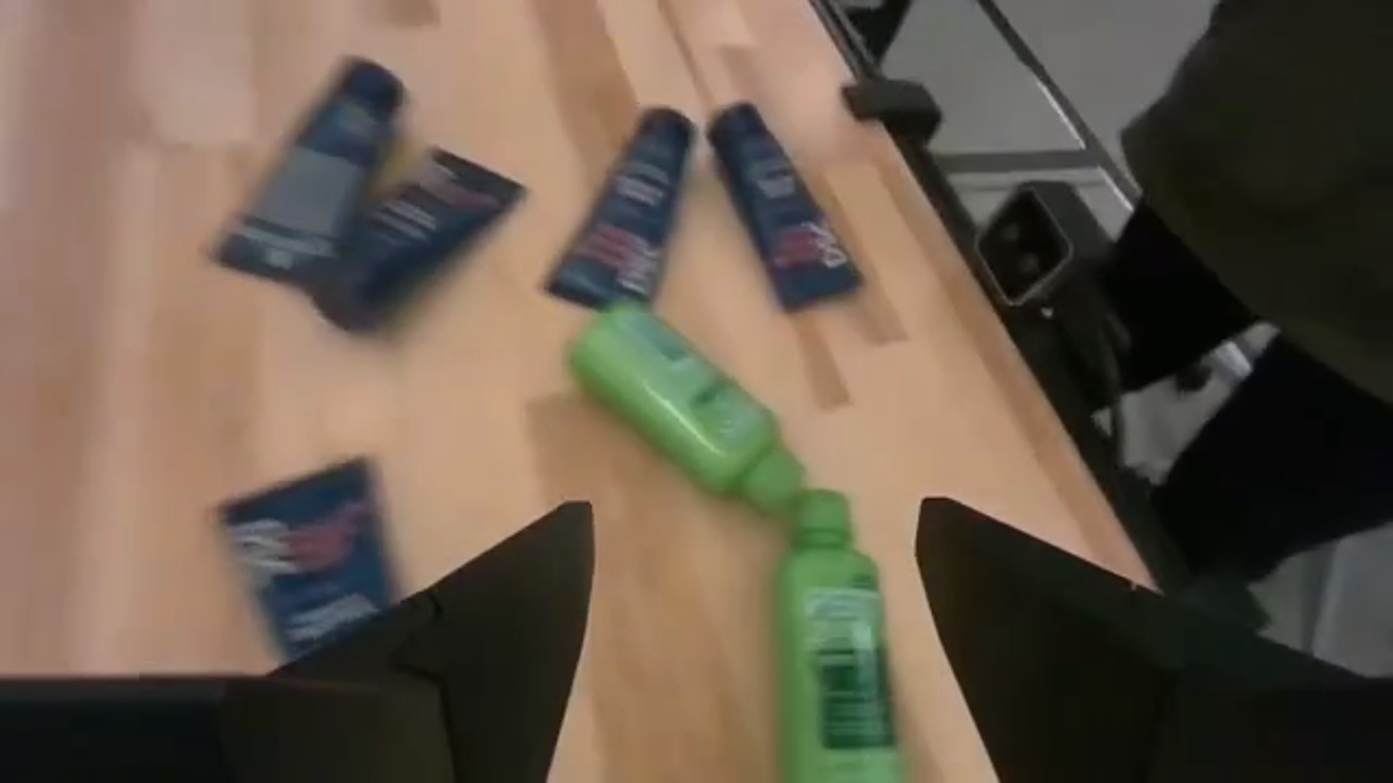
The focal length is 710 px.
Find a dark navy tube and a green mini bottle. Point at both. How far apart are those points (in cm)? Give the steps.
Dark navy tube: pixel (810, 268), depth ≈ 32.4 cm
Green mini bottle: pixel (640, 368), depth ≈ 25.9 cm
Offset across the image ≈ 8.7 cm
Depth offset = 32.4 − 25.9 = 6.5 cm
Total distance = √(offset across the image² + depth offset²) = √(8.7² + 6.5²) = 10.9 cm
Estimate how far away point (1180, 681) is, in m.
0.057
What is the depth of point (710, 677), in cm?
23.2
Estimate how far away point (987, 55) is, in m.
2.018
